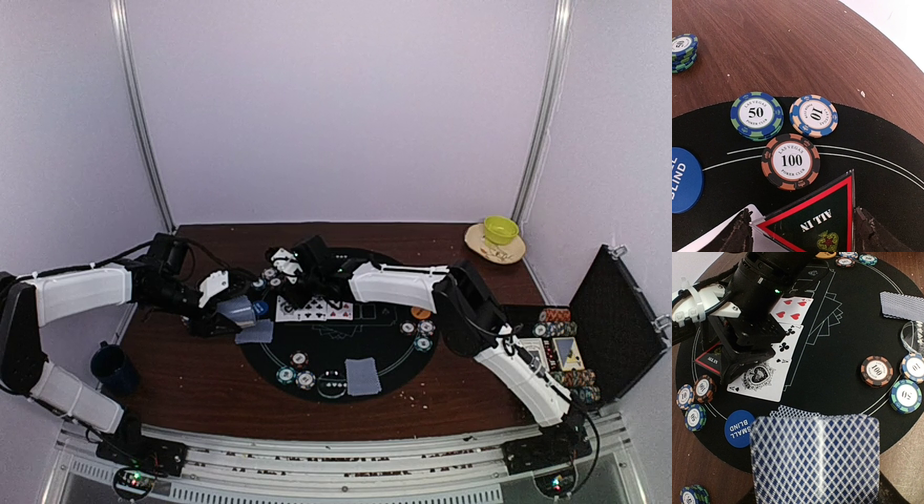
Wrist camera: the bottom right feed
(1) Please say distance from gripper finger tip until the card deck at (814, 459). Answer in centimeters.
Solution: Measured from the fingertips, the card deck at (814, 459) is 3.8 centimeters away.
